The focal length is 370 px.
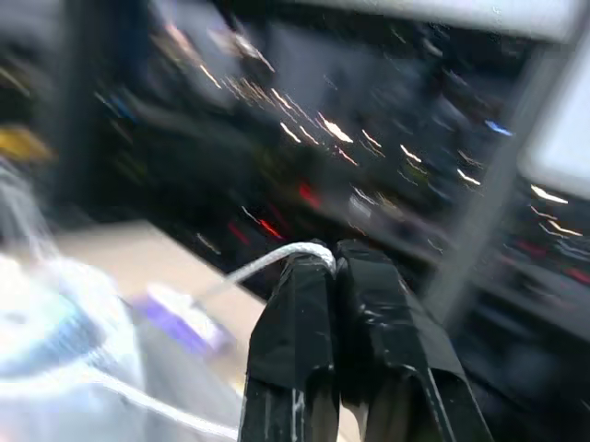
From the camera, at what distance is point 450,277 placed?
83.3 cm

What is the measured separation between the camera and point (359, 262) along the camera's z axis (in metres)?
0.078

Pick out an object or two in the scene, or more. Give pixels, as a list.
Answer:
- cord (268, 259)

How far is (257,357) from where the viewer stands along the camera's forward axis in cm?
6.2

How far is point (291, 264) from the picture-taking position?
79 mm

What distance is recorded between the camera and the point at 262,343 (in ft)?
0.207

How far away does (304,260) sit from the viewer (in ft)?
0.265
